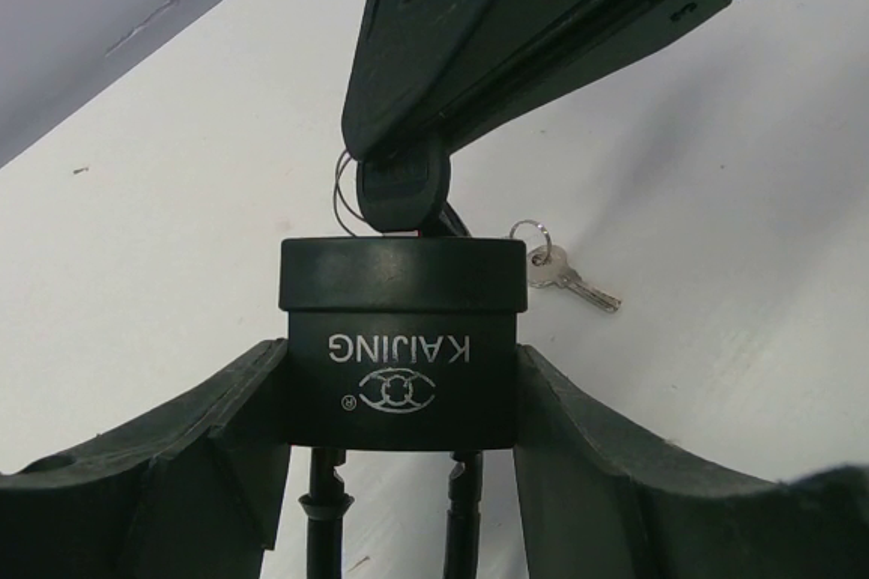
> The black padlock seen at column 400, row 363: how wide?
It's about 5.0 cm across.
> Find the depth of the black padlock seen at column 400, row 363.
12.8 cm, roughly.
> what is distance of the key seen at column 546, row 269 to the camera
Close to 24.4 cm.
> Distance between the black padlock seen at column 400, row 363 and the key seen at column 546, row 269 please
About 13.1 cm, straight-line.
